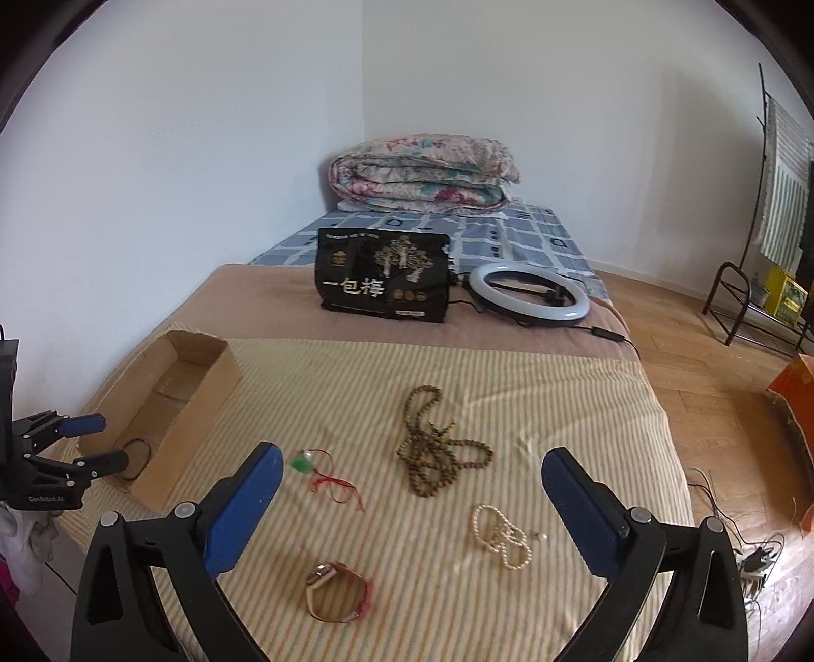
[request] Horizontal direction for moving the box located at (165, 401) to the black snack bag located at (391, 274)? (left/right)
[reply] right
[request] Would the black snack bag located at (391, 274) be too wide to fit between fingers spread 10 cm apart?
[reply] yes
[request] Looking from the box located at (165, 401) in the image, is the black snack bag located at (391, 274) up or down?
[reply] up
